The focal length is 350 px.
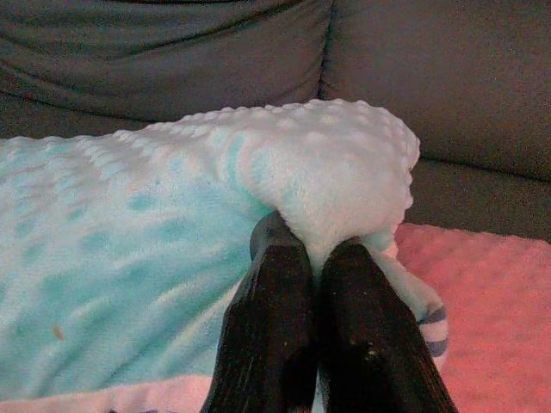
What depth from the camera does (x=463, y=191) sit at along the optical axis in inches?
18.17

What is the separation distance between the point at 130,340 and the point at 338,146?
0.091m

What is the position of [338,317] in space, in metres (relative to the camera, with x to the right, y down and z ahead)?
(0.012, 0.021, 0.064)

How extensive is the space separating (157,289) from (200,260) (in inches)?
0.65

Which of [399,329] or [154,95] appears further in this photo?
[154,95]

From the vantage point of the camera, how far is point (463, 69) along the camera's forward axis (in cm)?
45.2

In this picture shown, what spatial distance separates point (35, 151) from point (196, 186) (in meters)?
0.123

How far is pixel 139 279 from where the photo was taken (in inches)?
4.48

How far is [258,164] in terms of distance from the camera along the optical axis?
0.105 metres

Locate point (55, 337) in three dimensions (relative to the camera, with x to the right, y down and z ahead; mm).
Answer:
(-71, 44, 112)

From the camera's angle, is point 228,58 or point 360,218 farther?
point 228,58

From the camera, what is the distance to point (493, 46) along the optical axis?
0.445 metres

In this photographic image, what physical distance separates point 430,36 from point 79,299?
49.1 cm

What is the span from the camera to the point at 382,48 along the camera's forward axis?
455mm

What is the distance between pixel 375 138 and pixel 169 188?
0.081 metres

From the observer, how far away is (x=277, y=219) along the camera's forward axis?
89 mm

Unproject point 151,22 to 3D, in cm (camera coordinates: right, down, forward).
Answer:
(-14.7, -21.4, 41.2)

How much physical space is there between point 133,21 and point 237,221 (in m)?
0.400

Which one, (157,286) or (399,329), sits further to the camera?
(157,286)

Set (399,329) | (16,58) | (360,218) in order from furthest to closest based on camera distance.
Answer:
(16,58), (360,218), (399,329)

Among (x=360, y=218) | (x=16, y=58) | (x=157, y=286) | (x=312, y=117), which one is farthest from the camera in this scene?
(x=16, y=58)

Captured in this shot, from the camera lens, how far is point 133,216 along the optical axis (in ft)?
0.399

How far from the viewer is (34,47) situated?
16.25 inches
